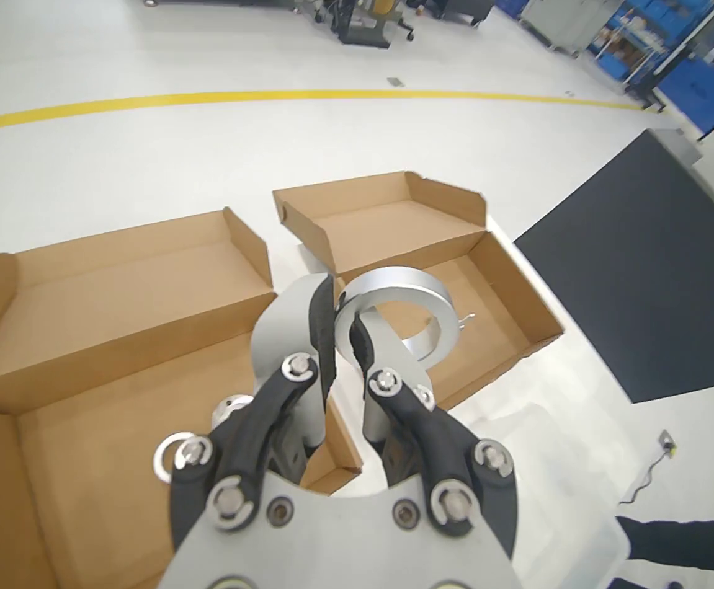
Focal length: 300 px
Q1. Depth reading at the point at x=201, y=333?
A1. About 0.34 m from the camera.

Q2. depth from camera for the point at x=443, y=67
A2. 2.84 m.

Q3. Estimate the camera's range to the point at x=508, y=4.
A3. Maybe 4.62 m.

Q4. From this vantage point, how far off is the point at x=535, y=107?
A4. It's roughly 3.12 m from the lens.

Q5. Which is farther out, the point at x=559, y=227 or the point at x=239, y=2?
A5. The point at x=239, y=2.

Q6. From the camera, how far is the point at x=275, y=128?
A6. 1.68 m from the camera.

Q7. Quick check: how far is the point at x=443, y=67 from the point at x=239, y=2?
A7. Around 1.88 m, point to point.

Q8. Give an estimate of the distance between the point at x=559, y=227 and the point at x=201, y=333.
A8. Close to 1.24 m.

